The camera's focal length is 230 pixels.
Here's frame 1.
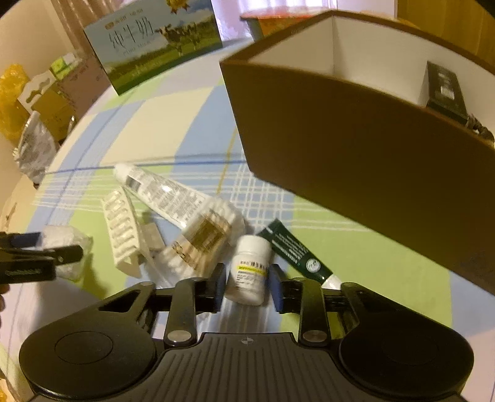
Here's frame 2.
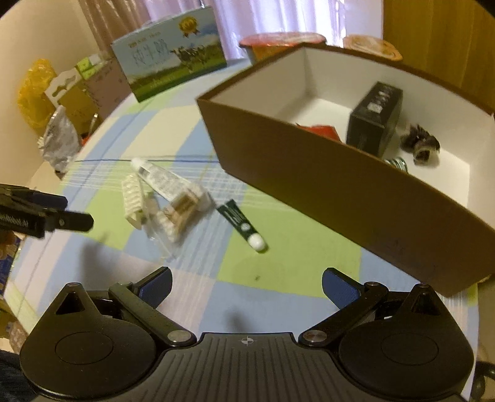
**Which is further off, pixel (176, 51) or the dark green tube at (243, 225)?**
Pixel (176, 51)

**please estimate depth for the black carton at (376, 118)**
21.3 cm

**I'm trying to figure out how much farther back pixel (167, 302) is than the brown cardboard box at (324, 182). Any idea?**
3.7 cm

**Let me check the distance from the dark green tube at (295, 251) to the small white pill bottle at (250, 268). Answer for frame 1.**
3.8 cm

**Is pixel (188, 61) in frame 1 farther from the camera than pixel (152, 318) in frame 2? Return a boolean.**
True

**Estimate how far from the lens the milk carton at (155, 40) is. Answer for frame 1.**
35.8 cm

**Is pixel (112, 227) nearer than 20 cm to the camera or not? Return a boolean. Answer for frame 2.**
False

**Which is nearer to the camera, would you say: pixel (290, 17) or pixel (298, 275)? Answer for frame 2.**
Pixel (298, 275)

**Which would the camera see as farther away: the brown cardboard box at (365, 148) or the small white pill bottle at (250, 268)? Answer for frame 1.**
The small white pill bottle

